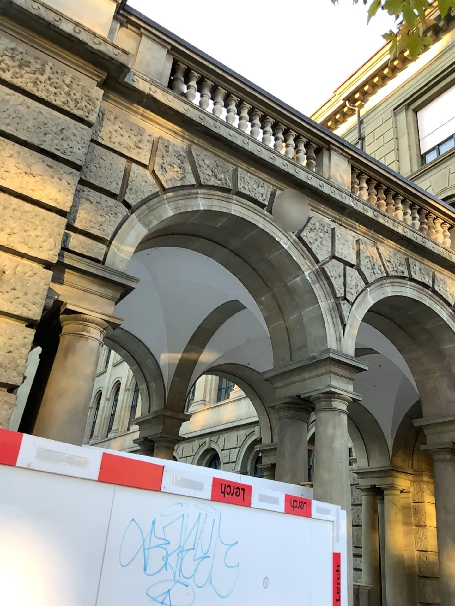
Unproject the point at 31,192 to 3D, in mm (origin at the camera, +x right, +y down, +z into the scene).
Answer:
(-1604, -862, 4133)

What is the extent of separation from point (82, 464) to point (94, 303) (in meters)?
1.98

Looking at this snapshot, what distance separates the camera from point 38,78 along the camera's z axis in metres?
4.54

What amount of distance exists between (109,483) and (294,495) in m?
2.06

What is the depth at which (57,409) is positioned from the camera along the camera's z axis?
3.99 metres

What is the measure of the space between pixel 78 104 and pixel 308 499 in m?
4.19

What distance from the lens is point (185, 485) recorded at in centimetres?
321

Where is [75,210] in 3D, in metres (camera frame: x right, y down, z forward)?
(-1.32, -0.76, 4.43)

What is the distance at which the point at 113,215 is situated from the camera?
4805 millimetres

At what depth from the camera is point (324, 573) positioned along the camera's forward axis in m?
4.60

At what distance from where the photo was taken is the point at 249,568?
3.64m

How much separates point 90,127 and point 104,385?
7.92ft

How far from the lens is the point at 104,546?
2.63 meters

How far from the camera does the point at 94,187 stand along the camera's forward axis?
4.68 meters

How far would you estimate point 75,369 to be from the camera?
4.18 m

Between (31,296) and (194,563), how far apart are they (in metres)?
2.25

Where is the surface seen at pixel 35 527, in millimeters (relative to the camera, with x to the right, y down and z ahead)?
(-888, 1075, 2344)
